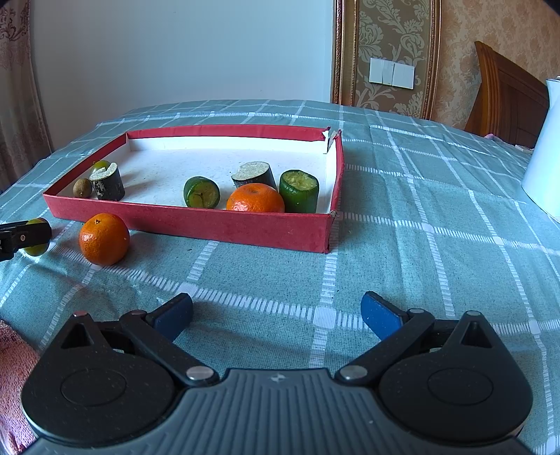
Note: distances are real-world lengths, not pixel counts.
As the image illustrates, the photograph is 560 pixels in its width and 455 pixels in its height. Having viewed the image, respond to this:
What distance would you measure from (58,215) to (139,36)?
82.5 cm

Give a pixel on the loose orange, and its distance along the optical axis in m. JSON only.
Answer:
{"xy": [104, 239], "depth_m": 0.161}

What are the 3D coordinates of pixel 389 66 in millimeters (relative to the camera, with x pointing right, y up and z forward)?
(374, 558, 684)

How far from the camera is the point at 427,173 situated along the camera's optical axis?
0.302 meters

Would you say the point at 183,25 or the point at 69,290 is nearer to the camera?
the point at 69,290

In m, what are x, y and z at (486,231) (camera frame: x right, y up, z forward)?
(0.218, 0.002, 0.208)

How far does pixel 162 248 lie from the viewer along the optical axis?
19.3cm

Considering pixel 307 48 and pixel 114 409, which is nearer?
pixel 114 409

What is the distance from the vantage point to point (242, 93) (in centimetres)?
80.2

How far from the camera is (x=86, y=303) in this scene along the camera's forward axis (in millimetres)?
146

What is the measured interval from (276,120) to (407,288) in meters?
0.394

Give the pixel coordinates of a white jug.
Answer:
(543,154)

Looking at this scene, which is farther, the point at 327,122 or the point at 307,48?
the point at 307,48

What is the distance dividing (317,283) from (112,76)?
1046mm

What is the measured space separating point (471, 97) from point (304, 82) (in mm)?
743

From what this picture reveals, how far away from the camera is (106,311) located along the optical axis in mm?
144

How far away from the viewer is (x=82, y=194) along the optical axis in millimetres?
239

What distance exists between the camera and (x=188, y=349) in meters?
0.128

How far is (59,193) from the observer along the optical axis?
0.760ft
